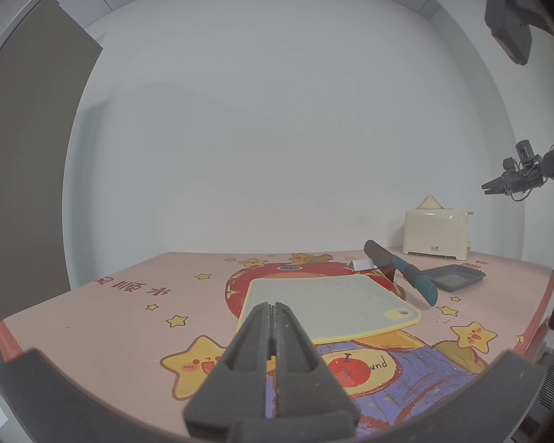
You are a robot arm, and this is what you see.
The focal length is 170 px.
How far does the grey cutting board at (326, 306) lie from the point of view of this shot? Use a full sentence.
The estimated depth of the grey cutting board at (326, 306) from the camera is 24.7 centimeters.
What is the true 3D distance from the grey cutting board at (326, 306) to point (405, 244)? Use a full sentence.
The segment joining the grey cutting board at (326, 306) and point (405, 244) has a length of 47.2 centimeters.
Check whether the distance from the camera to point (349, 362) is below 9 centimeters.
no
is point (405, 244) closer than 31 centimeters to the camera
no
